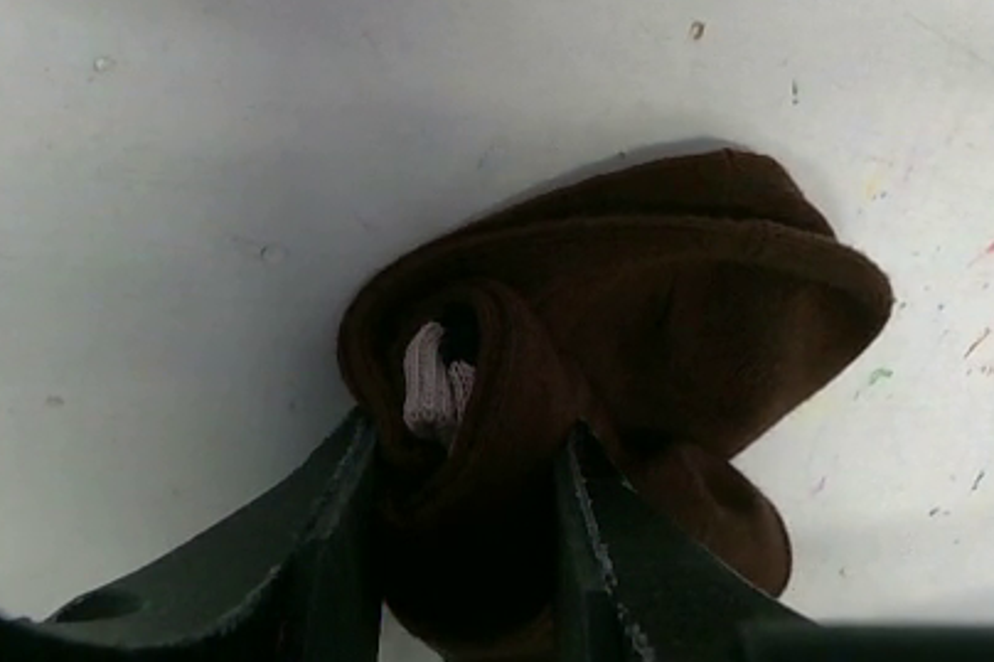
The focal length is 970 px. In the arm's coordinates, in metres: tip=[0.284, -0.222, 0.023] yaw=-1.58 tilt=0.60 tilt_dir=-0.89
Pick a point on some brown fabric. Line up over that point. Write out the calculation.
Brown fabric: pixel (672, 301)
Going straight down, the gripper lands at: (474, 433)
Gap right in the picture ~ 0.041 m
Gap up in the picture ~ 0.009 m
Picture right, in the arm's axes = (cos(yaw), sin(yaw)) = (cos(-1.58), sin(-1.58)) = (-0.009, -1.000)
Picture up, in the arm's axes = (-sin(yaw), cos(yaw)) = (1.000, -0.009)
Move = gap right * picture right + gap up * picture up = 0.041 * (-0.009, -1.000) + 0.009 * (1.000, -0.009) = (0.009, -0.041) m
New position = tip + move = (0.284, -0.222) + (0.009, -0.041) = (0.293, -0.263) m
Distance to move = sqrt(0.009**2 + (-0.041)**2) = 0.042 m
Lined up before moving (within 0.02 m)? 0.042 >= 0.02, so no
